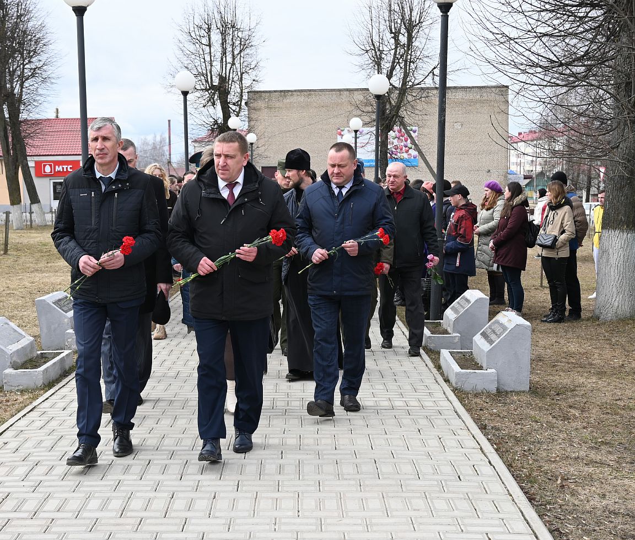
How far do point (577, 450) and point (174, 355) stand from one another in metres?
4.63

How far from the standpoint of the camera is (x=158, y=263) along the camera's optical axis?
17.6ft

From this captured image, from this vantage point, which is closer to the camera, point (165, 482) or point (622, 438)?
point (165, 482)

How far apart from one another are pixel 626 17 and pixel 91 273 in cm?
692

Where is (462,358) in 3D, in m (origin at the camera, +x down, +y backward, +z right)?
(0.90, -7.62, 1.47)

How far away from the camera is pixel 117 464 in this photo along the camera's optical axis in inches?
189

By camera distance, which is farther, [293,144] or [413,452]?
[293,144]

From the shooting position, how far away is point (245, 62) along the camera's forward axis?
41.7 meters

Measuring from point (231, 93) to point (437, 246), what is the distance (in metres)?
35.4

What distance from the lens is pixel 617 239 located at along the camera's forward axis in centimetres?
1062

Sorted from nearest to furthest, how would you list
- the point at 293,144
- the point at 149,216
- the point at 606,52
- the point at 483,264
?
the point at 149,216, the point at 606,52, the point at 483,264, the point at 293,144

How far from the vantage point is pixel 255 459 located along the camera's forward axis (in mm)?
4938

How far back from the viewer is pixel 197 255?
15.5ft

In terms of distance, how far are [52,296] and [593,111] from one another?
23.6 feet

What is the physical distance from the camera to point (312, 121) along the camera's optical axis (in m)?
48.0

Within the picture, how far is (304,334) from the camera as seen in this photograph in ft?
23.2

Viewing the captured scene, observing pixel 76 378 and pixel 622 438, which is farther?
pixel 622 438

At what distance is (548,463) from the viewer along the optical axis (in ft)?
16.7

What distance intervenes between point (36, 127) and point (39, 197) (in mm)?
8032

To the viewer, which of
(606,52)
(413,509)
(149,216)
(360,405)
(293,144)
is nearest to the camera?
(413,509)

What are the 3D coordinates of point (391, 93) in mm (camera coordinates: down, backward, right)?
(-8471, -36125, 3534)

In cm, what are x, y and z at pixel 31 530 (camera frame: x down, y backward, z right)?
(132, -382, -145)

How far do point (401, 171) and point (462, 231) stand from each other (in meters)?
2.65
